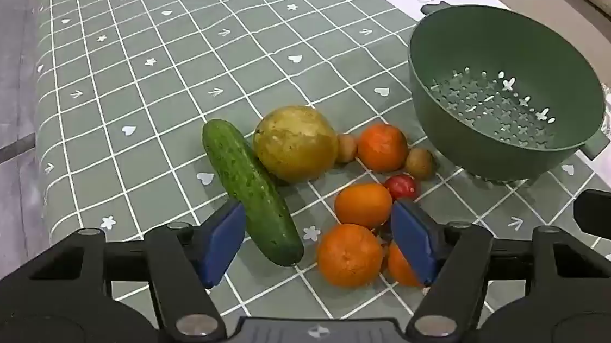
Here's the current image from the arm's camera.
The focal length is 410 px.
If this photo were rotated 90 degrees clockwise, would the small red fruit at 401,186 be below or above the large yellow-green pear-like fruit at 296,143?
Answer: below
If a bug swapped left and right in a detector, which object would it wrongly call the right one, the large yellow-green pear-like fruit at 296,143 or the empty green colander?
Answer: the large yellow-green pear-like fruit
If a curtain were drawn across the photo starting from the right edge, would the empty green colander be hidden before the centre is?
Answer: yes
If the frame were rotated by two half-turns, where would the cucumber sit relative to the small red fruit at 401,186, left or right?
Answer: left
